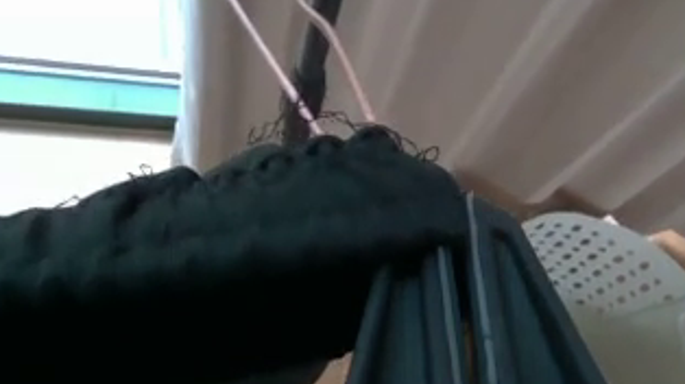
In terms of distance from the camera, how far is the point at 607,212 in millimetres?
1120

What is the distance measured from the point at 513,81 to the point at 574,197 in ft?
1.08

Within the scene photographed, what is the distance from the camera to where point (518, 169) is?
105.8cm

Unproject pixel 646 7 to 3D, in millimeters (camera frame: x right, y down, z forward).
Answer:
(309, -187, 706)

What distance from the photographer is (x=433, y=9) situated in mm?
743

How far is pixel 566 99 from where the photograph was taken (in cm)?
87.4

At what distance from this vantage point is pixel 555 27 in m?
0.74

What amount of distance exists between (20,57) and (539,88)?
853mm

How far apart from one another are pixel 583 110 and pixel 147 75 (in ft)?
2.43

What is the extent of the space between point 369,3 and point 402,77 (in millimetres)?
132

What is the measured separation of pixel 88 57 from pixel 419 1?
2.359ft

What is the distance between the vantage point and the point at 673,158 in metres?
0.94

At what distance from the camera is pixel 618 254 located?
1143 millimetres

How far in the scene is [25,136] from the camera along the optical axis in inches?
48.01

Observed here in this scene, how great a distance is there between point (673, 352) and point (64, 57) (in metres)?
1.13

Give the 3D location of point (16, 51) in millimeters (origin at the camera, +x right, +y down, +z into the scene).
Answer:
(-529, -227, 1215)

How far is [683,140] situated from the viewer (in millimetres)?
902

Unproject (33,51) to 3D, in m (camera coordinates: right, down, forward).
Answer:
(-0.504, -0.229, 1.221)
